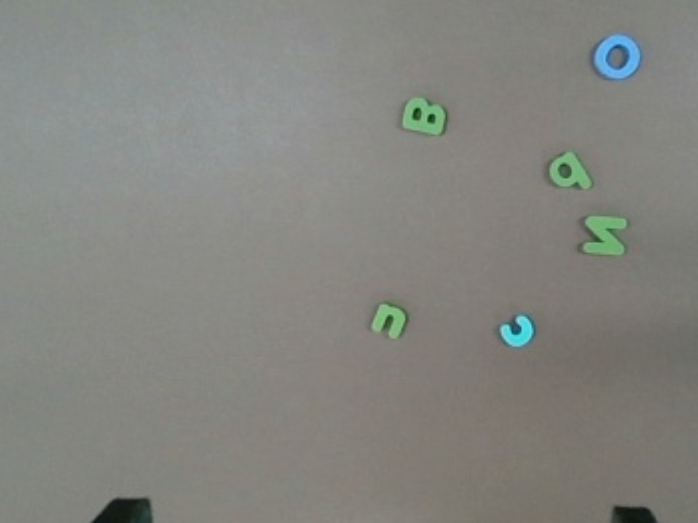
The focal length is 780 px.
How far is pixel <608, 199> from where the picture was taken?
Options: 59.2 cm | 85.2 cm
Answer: 59.2 cm
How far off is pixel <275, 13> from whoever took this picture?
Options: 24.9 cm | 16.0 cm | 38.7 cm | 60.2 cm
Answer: 60.2 cm
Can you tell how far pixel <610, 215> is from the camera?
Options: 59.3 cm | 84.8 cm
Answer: 59.3 cm
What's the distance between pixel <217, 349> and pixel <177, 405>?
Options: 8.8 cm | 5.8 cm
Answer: 5.8 cm
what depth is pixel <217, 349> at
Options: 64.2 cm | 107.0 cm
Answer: 64.2 cm
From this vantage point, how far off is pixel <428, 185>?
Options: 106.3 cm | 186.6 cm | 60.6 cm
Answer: 60.6 cm
